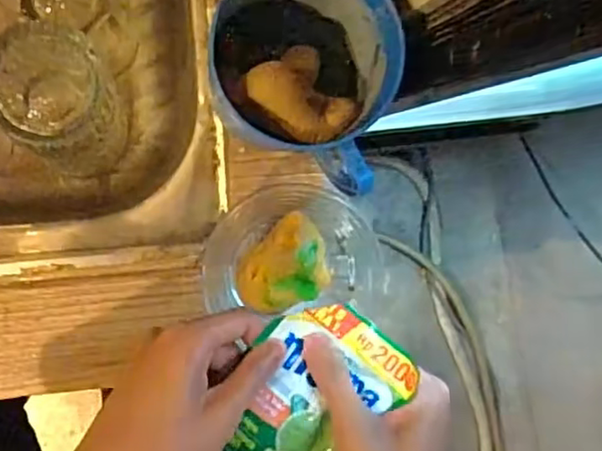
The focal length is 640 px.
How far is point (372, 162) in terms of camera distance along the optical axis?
1.354m

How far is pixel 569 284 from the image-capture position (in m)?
1.301

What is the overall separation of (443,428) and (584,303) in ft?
3.334

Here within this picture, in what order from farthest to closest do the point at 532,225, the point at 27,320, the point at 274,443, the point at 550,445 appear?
the point at 550,445 > the point at 532,225 > the point at 27,320 > the point at 274,443

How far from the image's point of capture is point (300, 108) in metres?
0.376

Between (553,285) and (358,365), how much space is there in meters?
1.064

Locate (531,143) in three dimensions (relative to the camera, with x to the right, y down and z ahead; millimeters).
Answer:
(432, -156, 1270)

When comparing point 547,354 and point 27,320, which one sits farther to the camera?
point 547,354

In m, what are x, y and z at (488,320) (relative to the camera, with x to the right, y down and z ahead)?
(0.437, 0.225, 1.580)

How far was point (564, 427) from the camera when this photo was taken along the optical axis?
1453 mm

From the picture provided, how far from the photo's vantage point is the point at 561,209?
1245mm

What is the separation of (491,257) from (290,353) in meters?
1.193

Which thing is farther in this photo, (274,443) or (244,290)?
(244,290)

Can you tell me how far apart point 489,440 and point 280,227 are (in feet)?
4.190

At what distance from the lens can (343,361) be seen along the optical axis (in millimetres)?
388

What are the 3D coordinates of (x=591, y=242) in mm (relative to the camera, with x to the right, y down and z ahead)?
(505, 30, 1195)

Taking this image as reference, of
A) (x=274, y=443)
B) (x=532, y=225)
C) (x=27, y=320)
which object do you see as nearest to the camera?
(x=274, y=443)

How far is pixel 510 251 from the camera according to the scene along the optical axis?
57.58 inches

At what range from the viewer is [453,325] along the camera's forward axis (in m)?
1.495

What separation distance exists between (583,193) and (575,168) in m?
0.046

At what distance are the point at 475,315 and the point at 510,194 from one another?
340 mm

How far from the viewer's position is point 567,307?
1334 millimetres

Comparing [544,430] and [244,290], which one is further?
[544,430]
